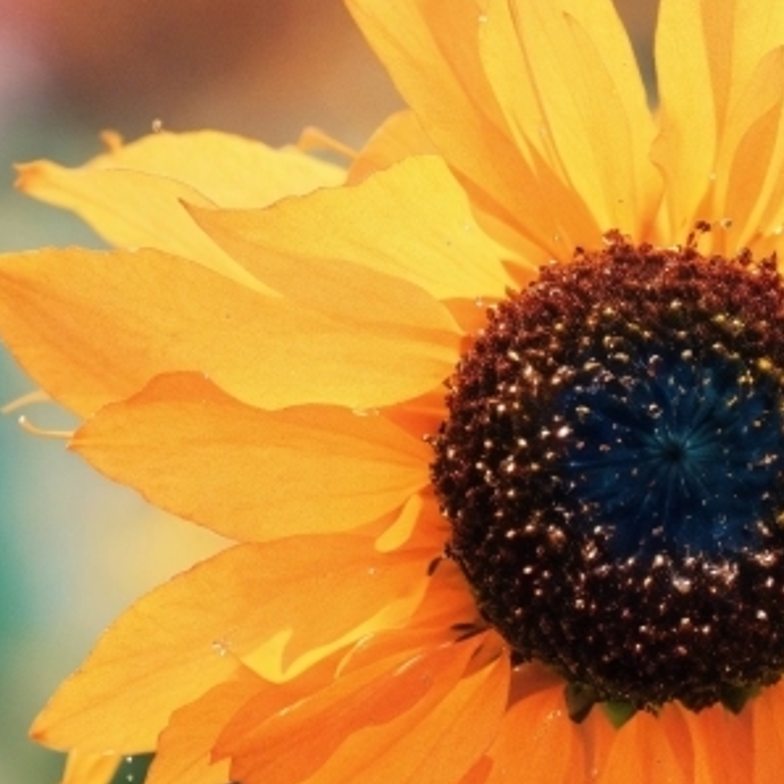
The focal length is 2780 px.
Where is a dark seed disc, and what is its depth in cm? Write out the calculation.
Location: (666, 474)
Opposite edges: (593, 253), (740, 701)
Span in pixels = √((740 - 593)² + (701 - 253)²) = 472 px
True span ≈ 3.8 cm
Depth = focal length · true span / span in pixels = 2780 · 3.8 / 472 = 22.4 cm
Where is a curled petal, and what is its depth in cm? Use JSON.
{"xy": [203, 335], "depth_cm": 21.9}
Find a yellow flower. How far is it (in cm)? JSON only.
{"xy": [672, 490], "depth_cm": 22.4}
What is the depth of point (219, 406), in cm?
22.1
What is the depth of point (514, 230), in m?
0.227
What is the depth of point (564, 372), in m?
0.223
